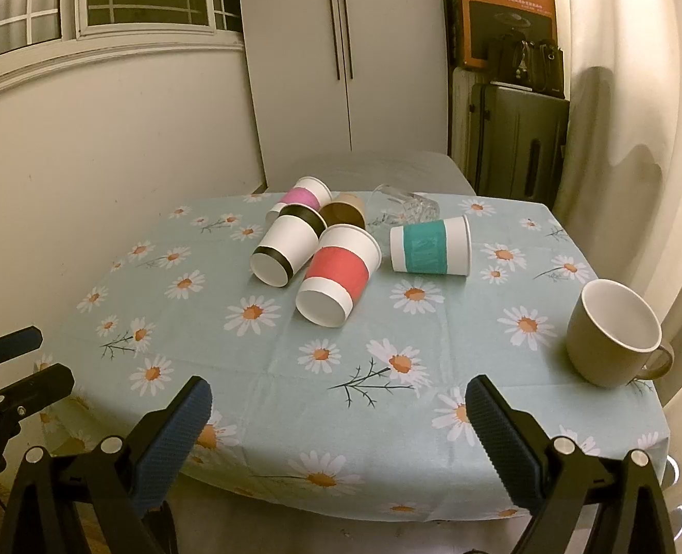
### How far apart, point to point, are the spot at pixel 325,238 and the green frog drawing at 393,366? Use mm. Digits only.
green frog drawing not found

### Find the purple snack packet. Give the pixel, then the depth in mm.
no purple snack packet visible

### Find a brown cup. Give the pixel, then the depth in mm.
344,211, 411mm

### At which pixel can you see a pink-banded cup, and how far away, in mm?
303,194, 462mm

### Which of the spot at pixel 337,303 or the spot at pixel 118,142 is the shorter distance from the camera?
spot at pixel 337,303

### If I'm looking through this camera, how far away is the teal-banded cup? Use mm. Digits only.
342

### black-banded cup visible? Write 1 for yes and 0 for no.
1

### How far is the spot at pixel 369,405 from me, looking through this camera? Use mm. Digits only.
245

